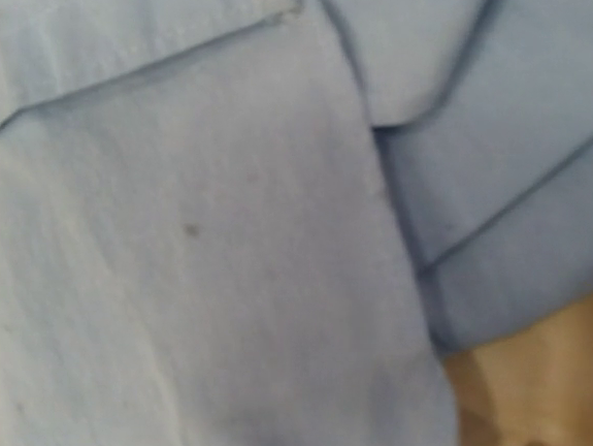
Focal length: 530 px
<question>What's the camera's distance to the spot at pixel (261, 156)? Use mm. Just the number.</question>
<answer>133</answer>
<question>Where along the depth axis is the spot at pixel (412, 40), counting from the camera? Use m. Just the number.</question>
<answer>0.116</answer>
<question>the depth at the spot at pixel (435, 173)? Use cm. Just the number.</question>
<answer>11.7</answer>
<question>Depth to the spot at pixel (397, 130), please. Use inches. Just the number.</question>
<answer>4.9</answer>
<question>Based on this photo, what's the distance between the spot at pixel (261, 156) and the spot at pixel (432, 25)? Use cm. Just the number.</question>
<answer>5.2</answer>
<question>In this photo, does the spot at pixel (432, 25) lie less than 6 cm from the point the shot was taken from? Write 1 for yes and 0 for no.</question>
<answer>0</answer>
